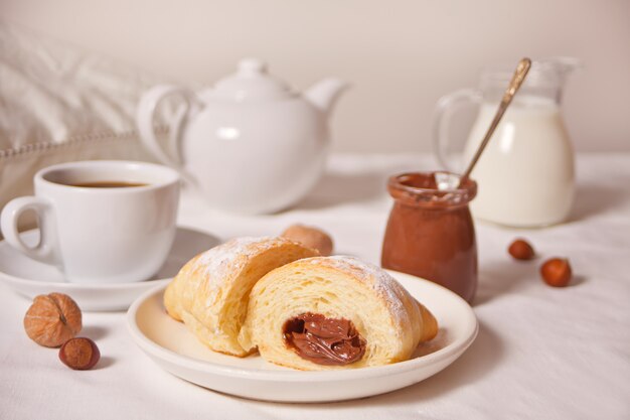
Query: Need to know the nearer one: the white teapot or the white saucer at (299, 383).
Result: The white saucer
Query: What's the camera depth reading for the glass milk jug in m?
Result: 0.858m
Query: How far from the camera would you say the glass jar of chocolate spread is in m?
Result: 0.693m
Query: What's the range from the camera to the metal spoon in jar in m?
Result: 0.690m
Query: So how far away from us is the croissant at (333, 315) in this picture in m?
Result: 0.599m
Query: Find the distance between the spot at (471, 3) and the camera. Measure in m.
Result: 1.200m
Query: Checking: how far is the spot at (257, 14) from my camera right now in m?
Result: 1.190m
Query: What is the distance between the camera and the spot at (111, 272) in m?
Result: 0.700m
